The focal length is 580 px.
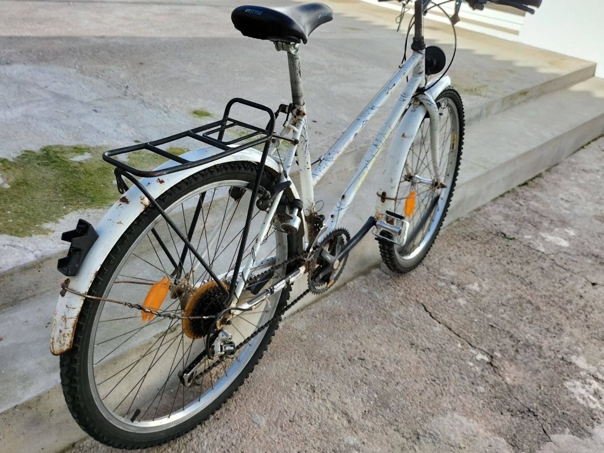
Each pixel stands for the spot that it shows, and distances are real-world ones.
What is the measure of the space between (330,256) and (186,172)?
86cm

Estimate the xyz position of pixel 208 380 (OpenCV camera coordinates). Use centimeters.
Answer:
(-33, 54, 203)

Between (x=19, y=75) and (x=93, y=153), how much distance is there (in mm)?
1184

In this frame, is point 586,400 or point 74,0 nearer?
point 586,400

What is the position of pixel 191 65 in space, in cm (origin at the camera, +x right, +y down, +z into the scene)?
(-80, -117, 416)

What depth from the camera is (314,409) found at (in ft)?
6.63

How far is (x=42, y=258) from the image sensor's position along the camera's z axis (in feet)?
6.50

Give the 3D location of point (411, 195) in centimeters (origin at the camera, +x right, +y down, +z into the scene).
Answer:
(46, -13, 245)

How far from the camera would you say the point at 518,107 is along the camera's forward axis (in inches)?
189

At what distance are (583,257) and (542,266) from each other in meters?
0.32

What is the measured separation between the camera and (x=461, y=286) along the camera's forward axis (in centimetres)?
285

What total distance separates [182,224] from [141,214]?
3.00 ft

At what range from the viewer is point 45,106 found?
3.11 m

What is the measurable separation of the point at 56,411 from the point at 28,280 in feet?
1.67

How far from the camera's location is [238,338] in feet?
7.11

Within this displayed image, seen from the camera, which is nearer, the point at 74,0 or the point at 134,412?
the point at 134,412

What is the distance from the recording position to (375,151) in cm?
226

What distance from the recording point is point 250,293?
2.01 meters

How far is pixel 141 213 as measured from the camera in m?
1.39

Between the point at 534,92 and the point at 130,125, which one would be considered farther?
the point at 534,92

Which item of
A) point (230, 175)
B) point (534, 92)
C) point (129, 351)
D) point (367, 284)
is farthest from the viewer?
point (534, 92)

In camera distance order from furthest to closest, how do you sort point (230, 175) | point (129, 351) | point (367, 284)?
point (367, 284) → point (129, 351) → point (230, 175)

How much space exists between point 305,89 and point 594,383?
257 centimetres
